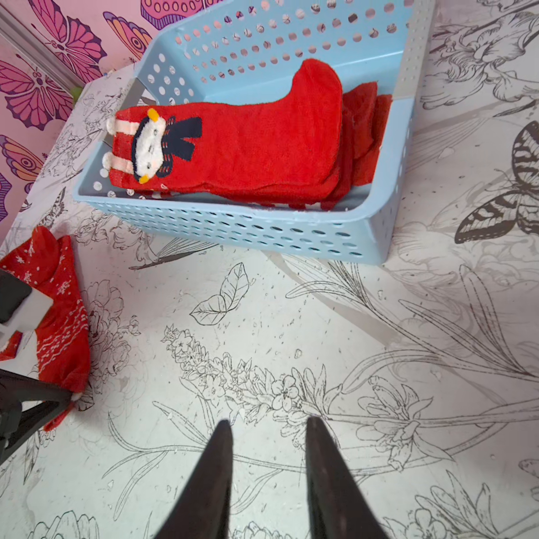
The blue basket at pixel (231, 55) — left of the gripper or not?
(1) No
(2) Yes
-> 2
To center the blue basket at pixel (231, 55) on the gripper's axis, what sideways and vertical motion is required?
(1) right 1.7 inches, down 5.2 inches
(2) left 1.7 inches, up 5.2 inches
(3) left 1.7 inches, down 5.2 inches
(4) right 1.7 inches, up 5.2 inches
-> 2
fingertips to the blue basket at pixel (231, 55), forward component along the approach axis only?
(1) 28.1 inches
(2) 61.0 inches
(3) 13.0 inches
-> 3
